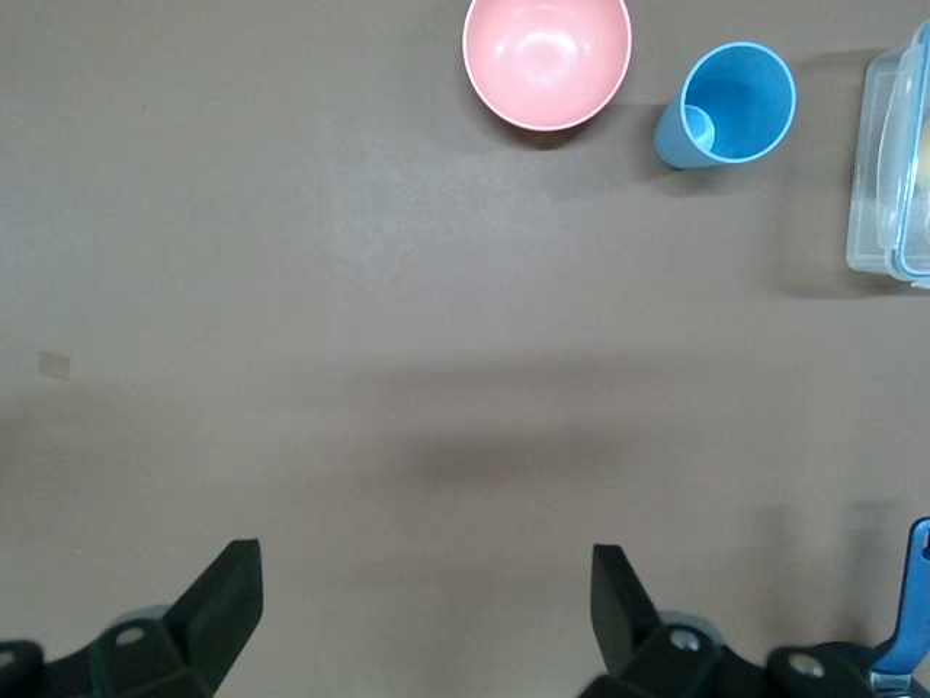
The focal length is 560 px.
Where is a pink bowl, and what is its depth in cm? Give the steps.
Position in the image: (547, 61)
Endpoints: (465, 66), (628, 66)
Span in the image = 628 - 465 = 163 px
Real span ≈ 13.2 cm
Depth = focal length × real span / span in the image = 560 × 13.2 / 163 = 45.3 cm
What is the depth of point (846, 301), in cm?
52.8
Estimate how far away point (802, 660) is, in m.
0.096
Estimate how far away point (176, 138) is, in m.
0.511
